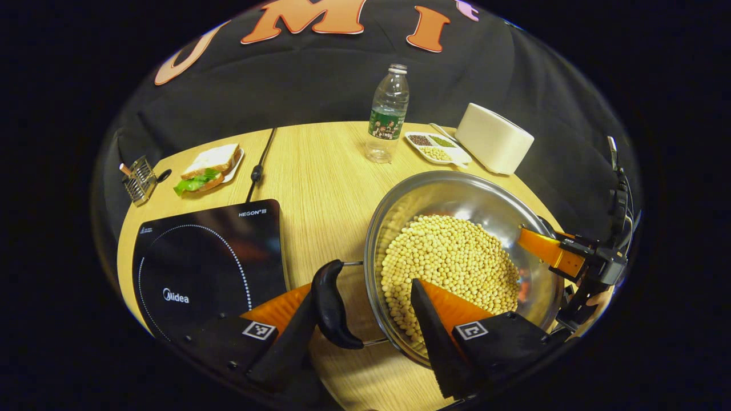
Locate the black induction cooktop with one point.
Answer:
(205, 262)

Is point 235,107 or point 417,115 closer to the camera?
point 235,107

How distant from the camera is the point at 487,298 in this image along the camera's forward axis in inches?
6.76

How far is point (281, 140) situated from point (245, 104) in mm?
237

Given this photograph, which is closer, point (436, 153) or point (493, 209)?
point (493, 209)

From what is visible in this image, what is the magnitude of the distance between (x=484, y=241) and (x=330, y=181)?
276mm

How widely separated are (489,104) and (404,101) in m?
0.78

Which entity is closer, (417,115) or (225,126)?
(225,126)

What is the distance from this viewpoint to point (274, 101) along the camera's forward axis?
424 mm

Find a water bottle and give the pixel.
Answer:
(388, 113)

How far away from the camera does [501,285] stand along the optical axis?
0.19 metres

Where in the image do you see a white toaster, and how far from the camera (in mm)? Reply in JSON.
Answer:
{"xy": [493, 136], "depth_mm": 363}

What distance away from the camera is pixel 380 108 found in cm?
27.7

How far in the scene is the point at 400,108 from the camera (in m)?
0.28

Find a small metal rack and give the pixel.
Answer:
(137,180)

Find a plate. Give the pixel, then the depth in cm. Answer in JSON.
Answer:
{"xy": [231, 174], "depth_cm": 26.8}

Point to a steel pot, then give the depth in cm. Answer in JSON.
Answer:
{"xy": [457, 197], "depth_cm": 24.8}

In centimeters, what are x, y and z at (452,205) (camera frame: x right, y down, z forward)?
(13.2, -0.4, 25.5)

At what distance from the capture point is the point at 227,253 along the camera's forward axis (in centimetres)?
13.4

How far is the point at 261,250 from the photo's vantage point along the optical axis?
0.478 feet

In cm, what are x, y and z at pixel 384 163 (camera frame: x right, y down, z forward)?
(4.0, -10.6, 37.0)

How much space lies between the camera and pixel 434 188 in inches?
9.02

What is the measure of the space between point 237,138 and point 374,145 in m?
0.40
